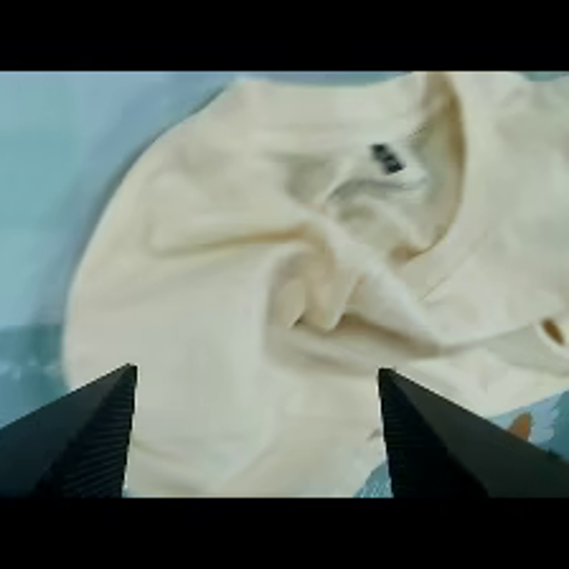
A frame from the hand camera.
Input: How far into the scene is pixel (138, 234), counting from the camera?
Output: Pixel (138, 234) sits about 254 mm away.
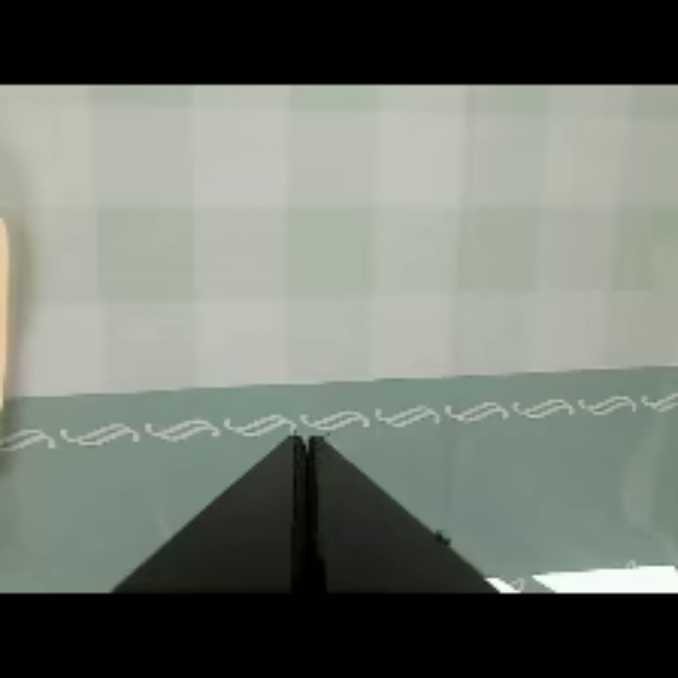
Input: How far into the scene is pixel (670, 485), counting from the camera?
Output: Pixel (670, 485) sits about 384 mm away.
